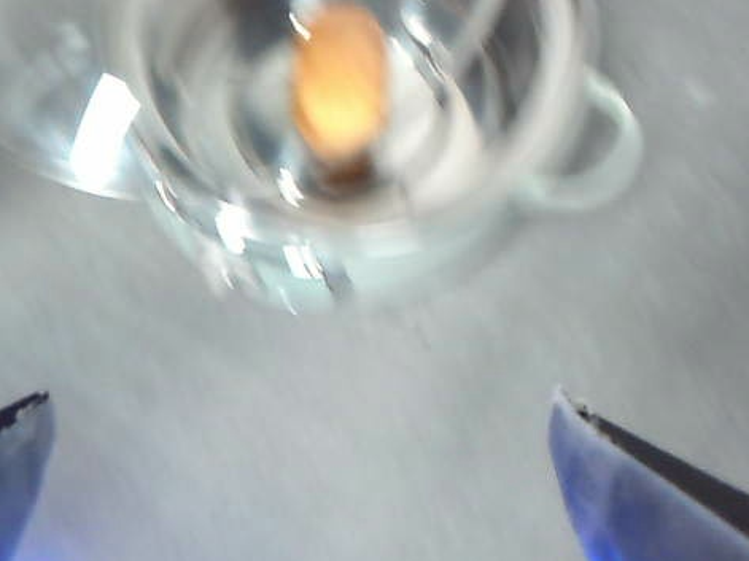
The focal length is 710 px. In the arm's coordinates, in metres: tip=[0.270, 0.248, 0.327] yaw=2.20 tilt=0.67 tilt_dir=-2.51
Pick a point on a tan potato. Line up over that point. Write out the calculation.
Tan potato: pixel (339, 81)
Going straight down, the gripper lands at: (311, 471)
Offset right in the picture: about 0.013 m
Offset up in the picture: about 0.200 m
Picture right, in the arm's axes = (cos(yaw), sin(yaw)) = (cos(2.20), sin(2.20)) = (-0.589, 0.808)
Picture up, in the arm's axes = (-sin(yaw), cos(yaw)) = (-0.808, -0.589)
Move = offset right * picture right + offset up * picture up = 0.013 * (-0.589, 0.808) + 0.200 * (-0.808, -0.589) = (-0.169, -0.107) m
Goal = tip + move = (0.270, 0.248) + (-0.169, -0.107) = (0.101, 0.141) m
Distance to move = sqrt((-0.169)^2 + (-0.107)^2) = 0.200 m
Lined up before moving (within 0.02 m)? 0.200 >= 0.02, so no
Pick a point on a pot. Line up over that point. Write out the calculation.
Pot: pixel (574, 166)
Going straight down, the gripper lands at: (311, 471)
Offset right in the picture: about 0.172 m
Offset up in the picture: about 0.196 m
Picture right, in the arm's axes = (cos(yaw), sin(yaw)) = (cos(2.20), sin(2.20)) = (-0.589, 0.808)
Picture up, in the arm's axes = (-sin(yaw), cos(yaw)) = (-0.808, -0.589)
Move = offset right * picture right + offset up * picture up = 0.172 * (-0.589, 0.808) + 0.196 * (-0.808, -0.589) = (-0.260, 0.024) m
Goal = tip + move = (0.270, 0.248) + (-0.260, 0.024) = (0.010, 0.272) m
Distance to move = sqrt((-0.260)^2 + 0.024^2) = 0.261 m
Lined up before moving (within 0.02 m)? 0.261 >= 0.02, so no
